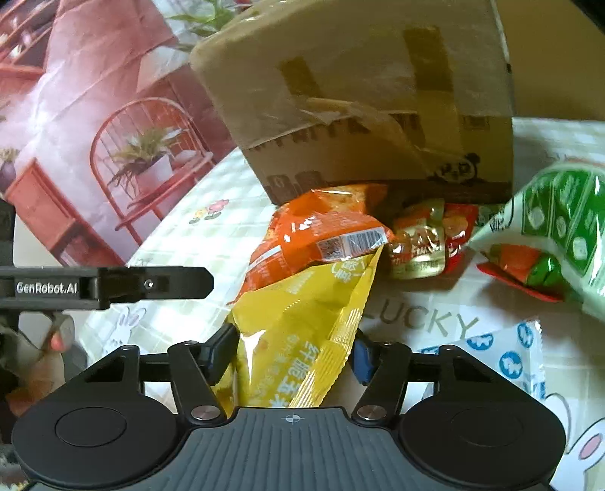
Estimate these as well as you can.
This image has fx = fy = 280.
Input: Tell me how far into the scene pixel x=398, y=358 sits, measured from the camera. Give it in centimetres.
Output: ~8.1 cm
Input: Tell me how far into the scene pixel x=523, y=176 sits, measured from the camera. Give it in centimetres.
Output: ~22.0 cm
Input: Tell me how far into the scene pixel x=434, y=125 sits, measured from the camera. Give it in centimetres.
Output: ~18.2 cm
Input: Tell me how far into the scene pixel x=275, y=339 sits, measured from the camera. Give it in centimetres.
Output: ~11.7 cm
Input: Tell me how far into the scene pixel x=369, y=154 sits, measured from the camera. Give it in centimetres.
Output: ~24.1 cm
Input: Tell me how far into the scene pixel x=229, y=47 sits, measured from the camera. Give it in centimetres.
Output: ~20.6 cm
